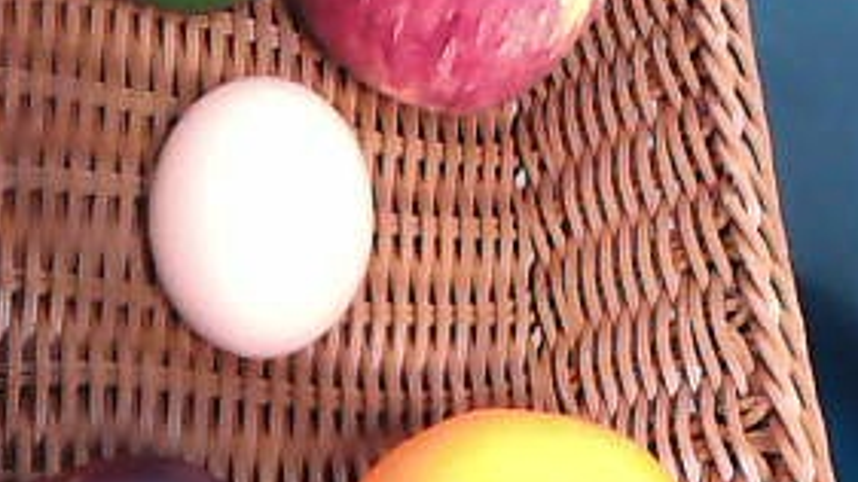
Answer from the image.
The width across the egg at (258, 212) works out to 43 mm.
